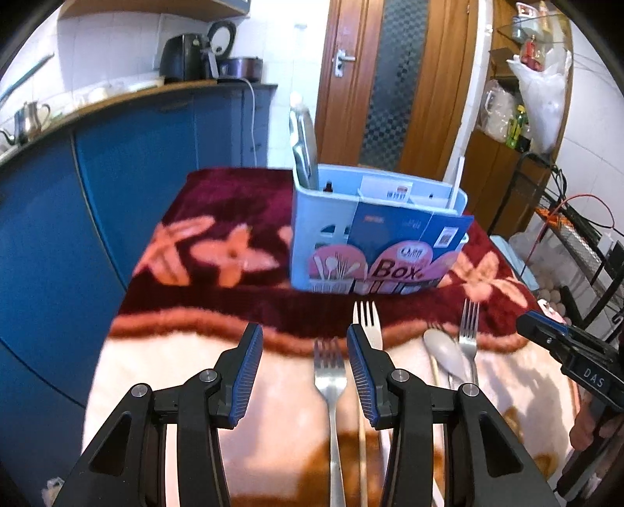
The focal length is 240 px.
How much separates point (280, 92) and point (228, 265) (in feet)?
4.556

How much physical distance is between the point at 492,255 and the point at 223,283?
0.430 metres

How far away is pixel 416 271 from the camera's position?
224 millimetres

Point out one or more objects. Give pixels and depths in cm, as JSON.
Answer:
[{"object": "steel fork", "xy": [330, 367], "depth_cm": 17.8}, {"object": "wooden door", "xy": [390, 78], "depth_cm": 98.0}, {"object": "light blue utensil box", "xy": [332, 218], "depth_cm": 18.1}, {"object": "pale spoon", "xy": [445, 351], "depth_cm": 18.3}, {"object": "white stick", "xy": [458, 175], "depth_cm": 21.8}, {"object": "cream plastic fork", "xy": [366, 316], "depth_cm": 21.4}]

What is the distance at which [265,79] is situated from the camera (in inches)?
44.08

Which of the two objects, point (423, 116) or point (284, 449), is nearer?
point (284, 449)

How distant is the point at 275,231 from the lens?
12.02 inches

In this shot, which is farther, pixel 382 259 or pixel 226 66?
pixel 226 66

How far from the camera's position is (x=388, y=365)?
0.272ft

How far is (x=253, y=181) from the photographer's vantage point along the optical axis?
1.349 ft

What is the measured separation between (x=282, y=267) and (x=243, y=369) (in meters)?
0.190

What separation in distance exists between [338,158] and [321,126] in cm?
22.5

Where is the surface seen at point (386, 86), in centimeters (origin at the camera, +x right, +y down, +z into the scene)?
(44.6, -101.0, 101.8)

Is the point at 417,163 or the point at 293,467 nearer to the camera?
the point at 293,467

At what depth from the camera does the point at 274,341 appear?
7.56 inches

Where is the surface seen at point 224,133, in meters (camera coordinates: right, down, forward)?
(-0.353, -0.572, 0.880)

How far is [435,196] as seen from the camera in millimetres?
240

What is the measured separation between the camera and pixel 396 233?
187mm
